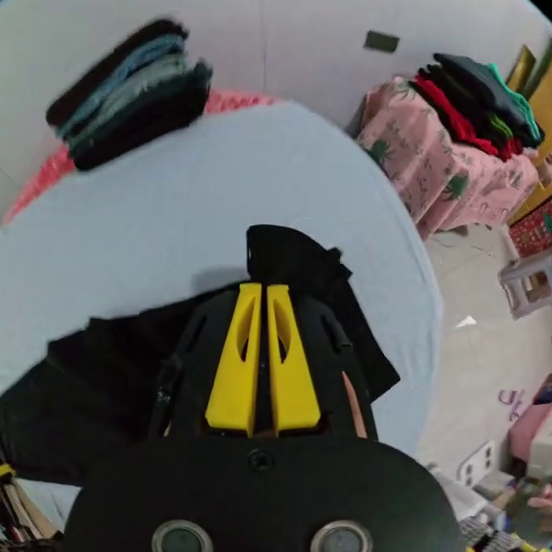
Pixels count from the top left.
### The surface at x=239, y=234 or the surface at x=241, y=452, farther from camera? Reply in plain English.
Probably the surface at x=239, y=234.

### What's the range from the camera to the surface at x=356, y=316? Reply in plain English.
About 0.322 m.

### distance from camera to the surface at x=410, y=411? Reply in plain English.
Close to 0.282 m.

